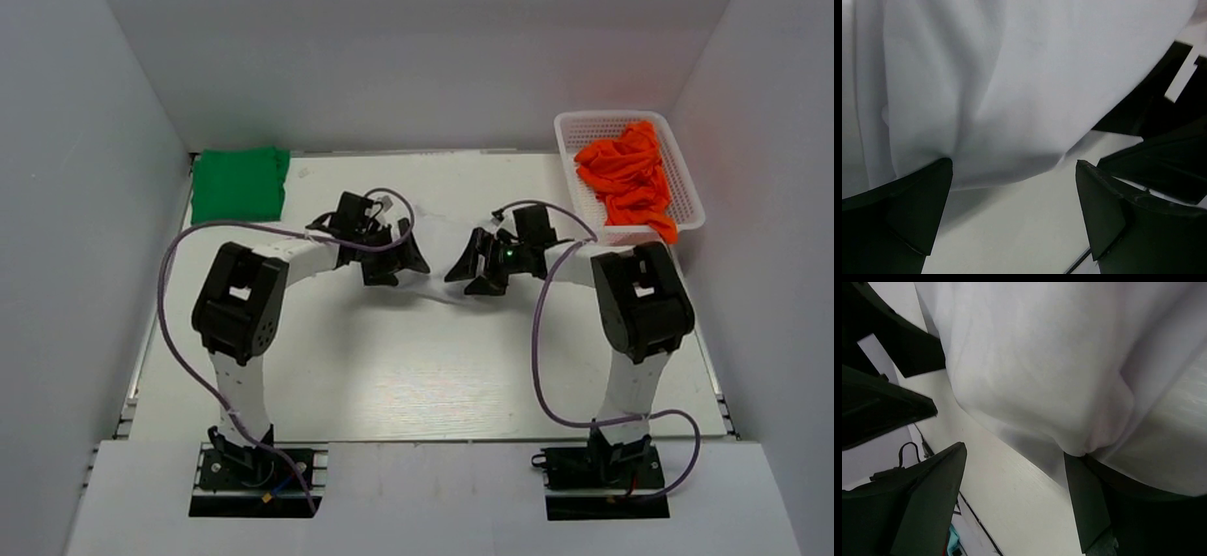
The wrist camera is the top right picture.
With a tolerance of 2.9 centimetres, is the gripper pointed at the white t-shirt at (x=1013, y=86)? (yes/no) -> no
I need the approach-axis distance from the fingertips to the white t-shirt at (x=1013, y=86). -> approximately 2.9 centimetres
